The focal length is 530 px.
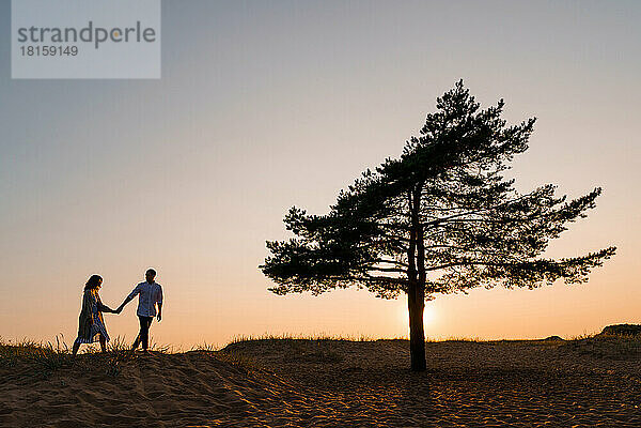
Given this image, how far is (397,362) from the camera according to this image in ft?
73.7

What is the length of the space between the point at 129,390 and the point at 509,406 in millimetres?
8202

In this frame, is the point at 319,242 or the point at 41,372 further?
the point at 319,242

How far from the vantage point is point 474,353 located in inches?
1006

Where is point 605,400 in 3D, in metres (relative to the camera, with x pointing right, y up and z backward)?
(6.67, -4.36, -12.30)

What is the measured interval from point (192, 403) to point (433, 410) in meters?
5.04

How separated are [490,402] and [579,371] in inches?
352

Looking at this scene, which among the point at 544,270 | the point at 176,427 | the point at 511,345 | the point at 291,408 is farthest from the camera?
the point at 511,345

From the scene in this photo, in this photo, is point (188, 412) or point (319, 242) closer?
point (188, 412)

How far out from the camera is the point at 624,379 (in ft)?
53.9

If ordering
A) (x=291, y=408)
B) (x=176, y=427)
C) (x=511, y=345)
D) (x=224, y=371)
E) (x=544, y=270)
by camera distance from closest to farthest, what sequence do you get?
(x=176, y=427)
(x=291, y=408)
(x=224, y=371)
(x=544, y=270)
(x=511, y=345)

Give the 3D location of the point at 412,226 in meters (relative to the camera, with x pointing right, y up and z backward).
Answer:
(3.29, -0.44, -18.70)

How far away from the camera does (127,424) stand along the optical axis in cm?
956

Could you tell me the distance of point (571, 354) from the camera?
24219 millimetres

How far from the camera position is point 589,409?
1120cm

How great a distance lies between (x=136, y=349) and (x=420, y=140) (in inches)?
469

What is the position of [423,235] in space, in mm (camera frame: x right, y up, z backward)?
(3705, -787, -18891)

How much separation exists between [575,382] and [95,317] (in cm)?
1391

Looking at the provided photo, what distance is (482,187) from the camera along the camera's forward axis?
18922 millimetres

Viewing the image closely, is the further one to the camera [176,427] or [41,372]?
[41,372]

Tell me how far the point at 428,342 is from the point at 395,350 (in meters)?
4.47

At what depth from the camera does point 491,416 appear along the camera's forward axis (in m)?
10.4

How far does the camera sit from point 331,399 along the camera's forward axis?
1265 cm
